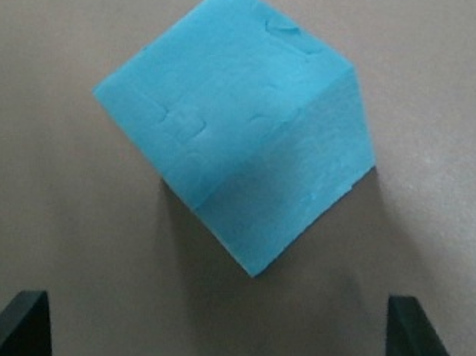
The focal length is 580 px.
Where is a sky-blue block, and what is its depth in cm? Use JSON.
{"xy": [239, 104], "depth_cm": 16.5}
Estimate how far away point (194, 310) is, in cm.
19.6
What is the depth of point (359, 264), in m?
0.191
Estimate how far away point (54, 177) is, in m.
0.246
